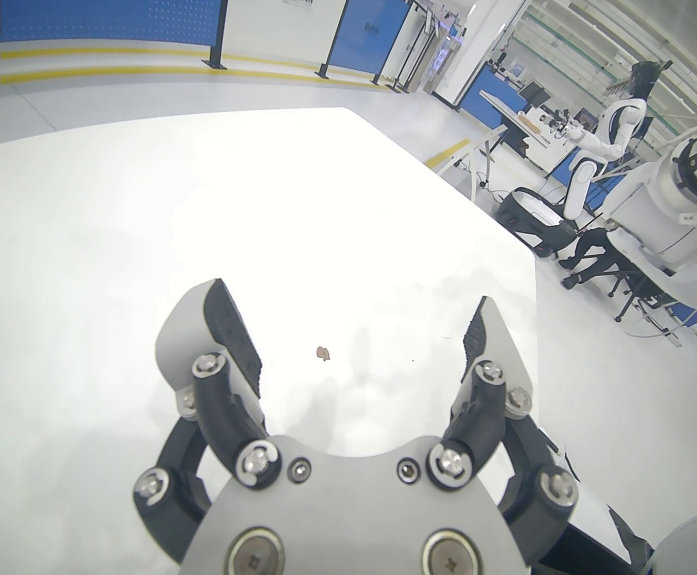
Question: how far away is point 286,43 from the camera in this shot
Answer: 2278 millimetres

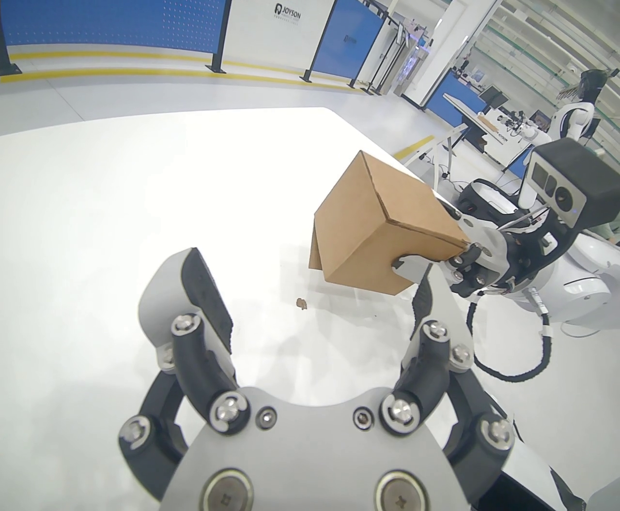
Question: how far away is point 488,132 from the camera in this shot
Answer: 1636 millimetres

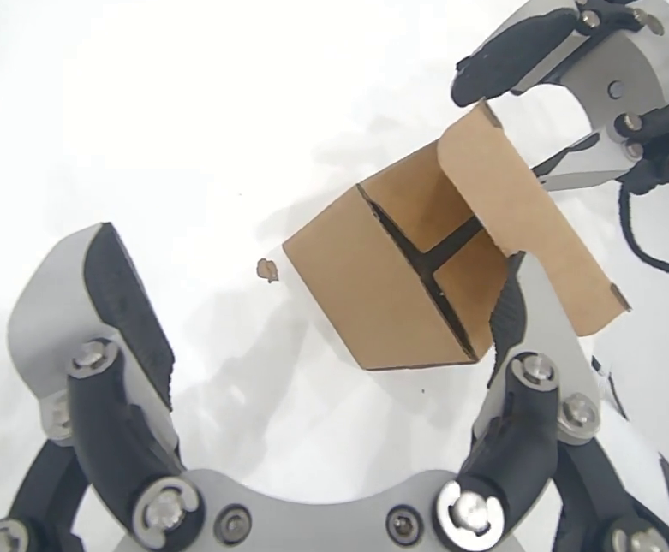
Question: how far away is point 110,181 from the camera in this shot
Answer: 186 millimetres

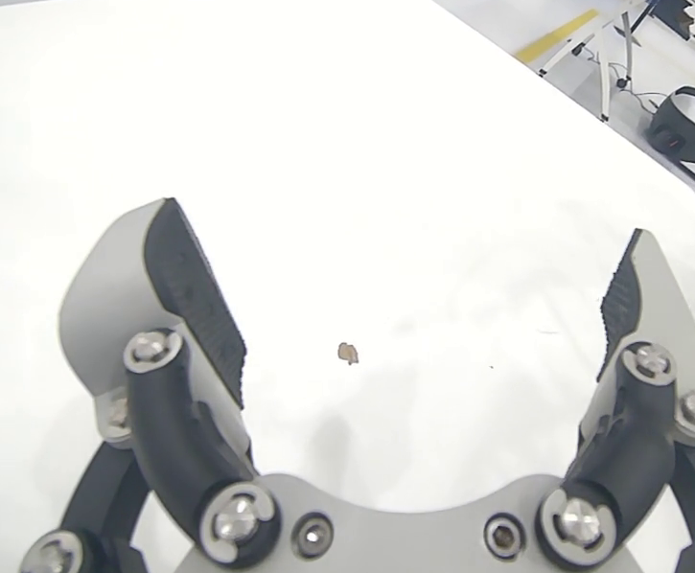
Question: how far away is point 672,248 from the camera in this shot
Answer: 461 millimetres

